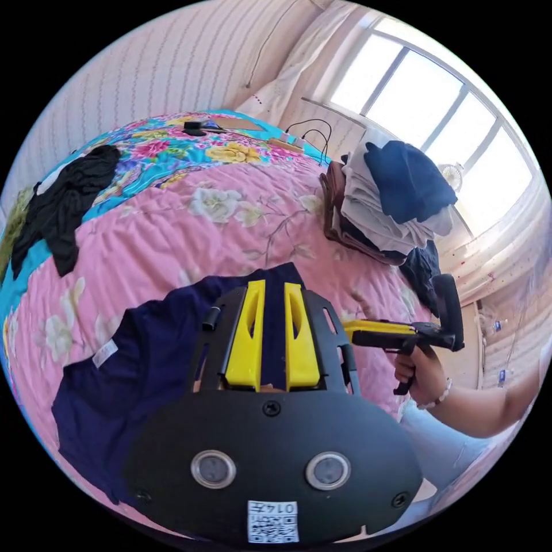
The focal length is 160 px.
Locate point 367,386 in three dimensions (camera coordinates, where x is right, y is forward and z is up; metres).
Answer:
(0.180, 0.258, -0.211)

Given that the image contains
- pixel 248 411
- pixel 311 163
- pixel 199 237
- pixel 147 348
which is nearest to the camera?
pixel 248 411

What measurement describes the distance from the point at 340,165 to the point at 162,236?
1.896 ft

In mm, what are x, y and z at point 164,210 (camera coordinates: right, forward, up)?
(-247, 280, 154)

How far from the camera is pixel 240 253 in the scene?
30.3cm

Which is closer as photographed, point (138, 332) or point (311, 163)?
point (138, 332)

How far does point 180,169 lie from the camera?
1.244 ft

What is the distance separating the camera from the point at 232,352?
7.0cm

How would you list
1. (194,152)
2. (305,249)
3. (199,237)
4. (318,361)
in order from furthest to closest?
(194,152) > (305,249) > (199,237) > (318,361)

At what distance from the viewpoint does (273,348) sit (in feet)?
0.808

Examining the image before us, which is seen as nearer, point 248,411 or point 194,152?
point 248,411

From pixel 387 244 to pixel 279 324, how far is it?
36.0cm

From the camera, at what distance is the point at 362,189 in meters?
0.306

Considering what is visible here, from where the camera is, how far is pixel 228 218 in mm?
324

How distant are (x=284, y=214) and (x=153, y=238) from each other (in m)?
0.302

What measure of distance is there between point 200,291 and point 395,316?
0.472m

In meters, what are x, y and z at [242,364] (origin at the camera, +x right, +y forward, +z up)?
(-0.016, 0.066, -0.036)

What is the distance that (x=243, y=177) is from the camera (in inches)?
16.96

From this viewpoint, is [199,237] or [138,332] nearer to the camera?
[138,332]

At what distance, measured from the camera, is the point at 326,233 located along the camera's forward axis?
1.385ft

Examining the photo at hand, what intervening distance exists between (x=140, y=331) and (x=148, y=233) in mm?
185

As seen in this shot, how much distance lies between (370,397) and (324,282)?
0.267 metres

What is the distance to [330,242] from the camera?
41.6 centimetres
